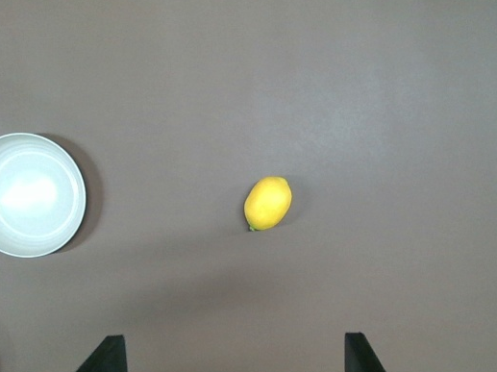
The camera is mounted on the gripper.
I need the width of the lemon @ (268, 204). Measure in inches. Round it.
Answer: 3 in or so.
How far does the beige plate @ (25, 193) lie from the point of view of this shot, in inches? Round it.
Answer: Approximately 24 in.
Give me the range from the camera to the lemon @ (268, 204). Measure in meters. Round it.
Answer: About 0.54 m.
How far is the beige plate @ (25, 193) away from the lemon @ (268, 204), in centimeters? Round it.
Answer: 40 cm
